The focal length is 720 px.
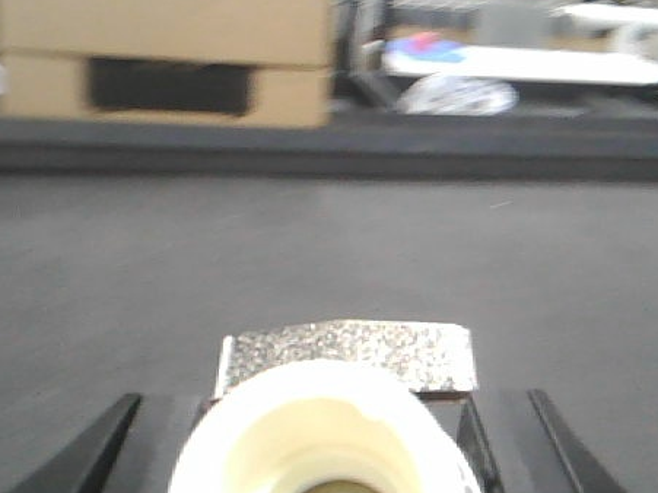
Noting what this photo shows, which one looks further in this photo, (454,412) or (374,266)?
(374,266)

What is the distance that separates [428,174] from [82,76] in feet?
1.704

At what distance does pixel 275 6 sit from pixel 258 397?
3.147ft

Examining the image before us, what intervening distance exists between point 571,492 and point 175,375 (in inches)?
21.02

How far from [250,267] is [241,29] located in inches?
15.36

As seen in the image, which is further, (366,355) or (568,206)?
(568,206)

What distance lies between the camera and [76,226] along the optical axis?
0.869 meters

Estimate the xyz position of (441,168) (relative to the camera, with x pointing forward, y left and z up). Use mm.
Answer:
(1063, -165, 116)

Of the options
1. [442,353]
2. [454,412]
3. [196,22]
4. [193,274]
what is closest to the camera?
[442,353]

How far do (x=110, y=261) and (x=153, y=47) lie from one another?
370 mm

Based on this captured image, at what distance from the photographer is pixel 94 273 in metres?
0.757

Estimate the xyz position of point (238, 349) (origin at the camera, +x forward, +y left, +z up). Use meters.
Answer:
(0.146, 0.018, -0.021)

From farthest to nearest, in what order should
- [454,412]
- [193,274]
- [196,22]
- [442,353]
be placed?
[196,22], [193,274], [454,412], [442,353]

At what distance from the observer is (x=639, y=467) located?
0.530 meters

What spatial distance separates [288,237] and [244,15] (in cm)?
34.1

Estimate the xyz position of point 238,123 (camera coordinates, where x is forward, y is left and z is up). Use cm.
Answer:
(103.4, 13.1, 17.8)

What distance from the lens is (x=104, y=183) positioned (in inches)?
39.91

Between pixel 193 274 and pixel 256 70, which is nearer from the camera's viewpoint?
pixel 193 274

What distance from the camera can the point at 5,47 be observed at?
0.998 m

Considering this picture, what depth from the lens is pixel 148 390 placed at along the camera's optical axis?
577 millimetres

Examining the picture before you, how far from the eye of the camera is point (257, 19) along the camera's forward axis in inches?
39.19

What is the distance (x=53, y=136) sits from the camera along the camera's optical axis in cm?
102.1

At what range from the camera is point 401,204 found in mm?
987
